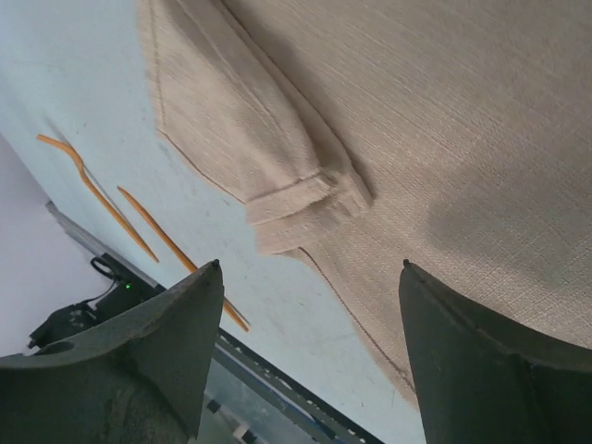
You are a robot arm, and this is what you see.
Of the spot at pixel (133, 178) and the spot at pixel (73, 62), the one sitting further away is the spot at pixel (133, 178).
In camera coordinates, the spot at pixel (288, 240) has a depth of 7.4 inches.
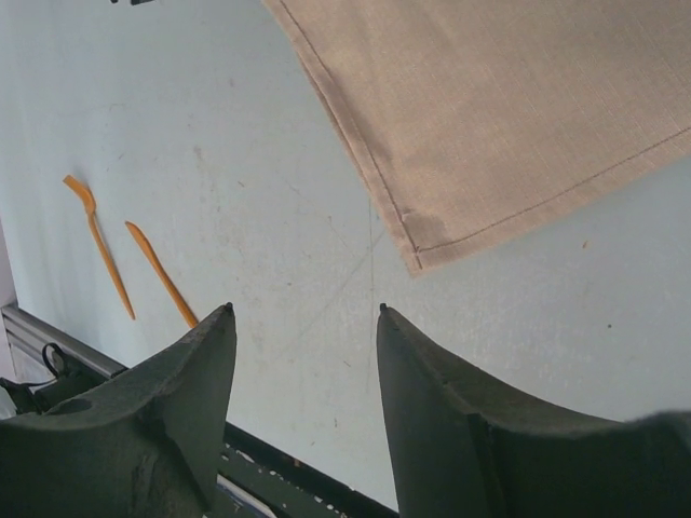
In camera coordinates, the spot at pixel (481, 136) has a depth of 10.1 inches.
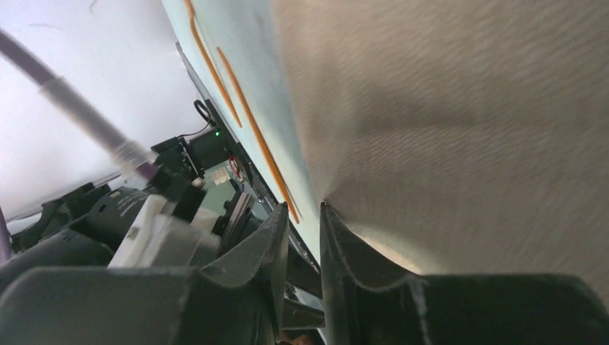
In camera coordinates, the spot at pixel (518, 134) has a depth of 2.5 inches.
